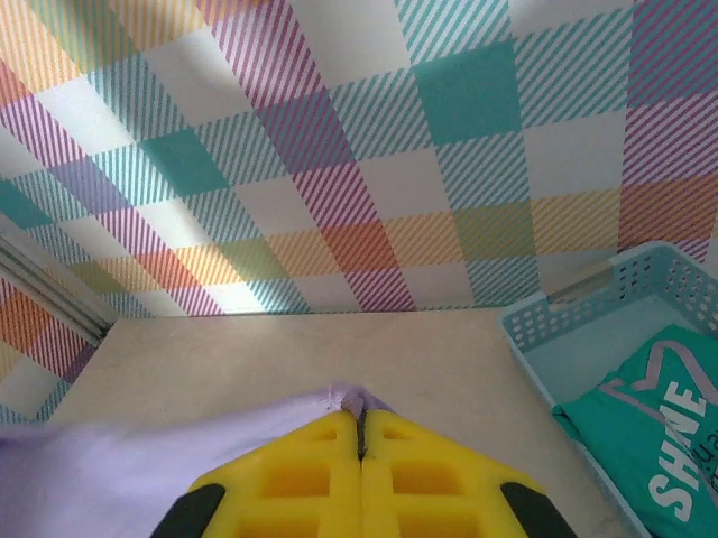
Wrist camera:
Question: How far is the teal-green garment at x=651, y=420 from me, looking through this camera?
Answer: The teal-green garment at x=651, y=420 sits about 38.4 cm away.

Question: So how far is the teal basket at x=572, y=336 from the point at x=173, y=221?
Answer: 55.4 cm or so.

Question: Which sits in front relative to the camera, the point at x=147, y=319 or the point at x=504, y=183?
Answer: The nearer one is the point at x=504, y=183.

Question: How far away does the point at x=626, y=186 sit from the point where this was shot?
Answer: Depth: 44.5 cm.

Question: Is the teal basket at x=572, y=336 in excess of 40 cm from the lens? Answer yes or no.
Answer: yes

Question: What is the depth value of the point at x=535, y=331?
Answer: Estimated at 51.5 cm.

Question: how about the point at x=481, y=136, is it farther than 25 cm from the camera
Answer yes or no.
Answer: yes

